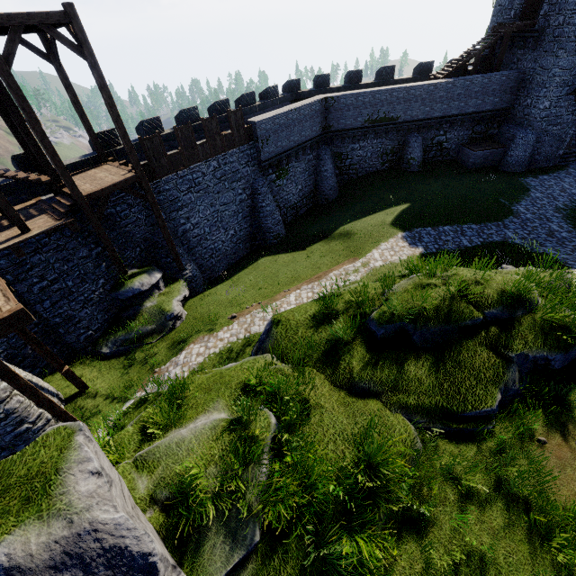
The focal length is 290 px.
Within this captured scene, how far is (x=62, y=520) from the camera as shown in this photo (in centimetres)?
306

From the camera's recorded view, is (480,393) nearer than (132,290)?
Yes

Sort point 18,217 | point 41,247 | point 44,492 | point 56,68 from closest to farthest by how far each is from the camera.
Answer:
point 44,492, point 18,217, point 41,247, point 56,68

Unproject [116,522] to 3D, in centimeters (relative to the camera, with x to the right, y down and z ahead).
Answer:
(-197, 269, 331)

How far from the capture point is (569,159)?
25.6m

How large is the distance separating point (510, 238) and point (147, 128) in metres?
23.4

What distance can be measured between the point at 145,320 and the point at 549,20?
34.9 metres

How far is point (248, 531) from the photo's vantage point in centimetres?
462

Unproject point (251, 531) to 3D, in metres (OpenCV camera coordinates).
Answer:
(-0.59, 3.92, 4.64)

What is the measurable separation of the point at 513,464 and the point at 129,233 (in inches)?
706

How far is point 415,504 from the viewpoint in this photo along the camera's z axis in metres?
5.29

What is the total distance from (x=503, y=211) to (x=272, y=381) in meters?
21.7

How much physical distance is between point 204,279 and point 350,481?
677 inches

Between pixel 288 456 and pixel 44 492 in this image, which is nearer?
pixel 44 492

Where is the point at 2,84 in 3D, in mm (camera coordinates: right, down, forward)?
(-10906, -7780, 10992)

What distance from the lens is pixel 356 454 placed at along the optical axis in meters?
5.37

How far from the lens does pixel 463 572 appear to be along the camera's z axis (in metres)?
4.60

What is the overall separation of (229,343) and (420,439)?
9.43m

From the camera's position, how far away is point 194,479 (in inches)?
184

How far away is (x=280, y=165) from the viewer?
23.0 metres

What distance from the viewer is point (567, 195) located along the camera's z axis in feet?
68.9

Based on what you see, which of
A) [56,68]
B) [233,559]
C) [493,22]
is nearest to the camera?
[233,559]

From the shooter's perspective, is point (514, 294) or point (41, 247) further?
point (41, 247)
